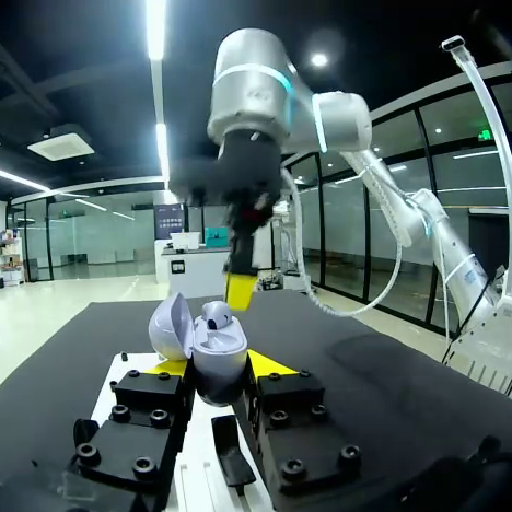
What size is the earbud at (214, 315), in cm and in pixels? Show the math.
Real size ≈ 1.5 cm
Edge pixels: (201, 315), (232, 315)
Size in pixels = 232 - 201 = 31 px
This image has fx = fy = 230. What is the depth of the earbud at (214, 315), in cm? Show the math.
Distance = focal length × real size / size in pixels = 230 × 1.5 / 31 = 11.1 cm
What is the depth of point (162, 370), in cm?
9.1
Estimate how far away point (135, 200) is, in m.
4.38
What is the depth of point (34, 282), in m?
3.91
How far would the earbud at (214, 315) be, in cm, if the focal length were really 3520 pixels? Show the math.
Distance = focal length × real size / size in pixels = 3520 × 1.5 / 31 = 170.3 cm
